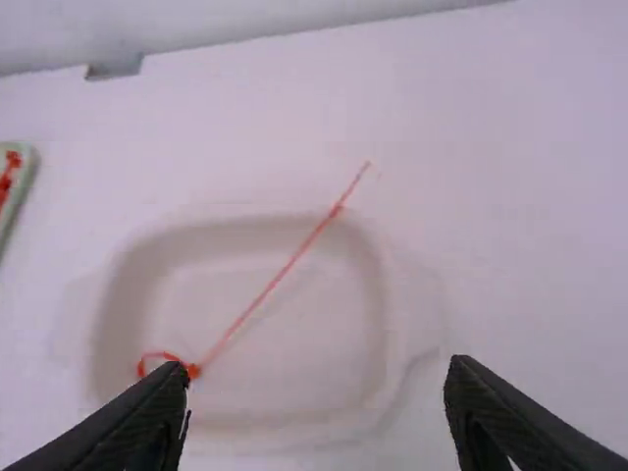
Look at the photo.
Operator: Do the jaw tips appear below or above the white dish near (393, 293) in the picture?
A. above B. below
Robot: B.
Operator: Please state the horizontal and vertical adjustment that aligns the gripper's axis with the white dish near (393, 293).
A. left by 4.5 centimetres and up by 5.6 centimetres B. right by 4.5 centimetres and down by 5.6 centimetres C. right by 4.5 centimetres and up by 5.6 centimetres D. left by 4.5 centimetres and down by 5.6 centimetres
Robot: B.
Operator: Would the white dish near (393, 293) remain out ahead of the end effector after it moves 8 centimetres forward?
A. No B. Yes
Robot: B.
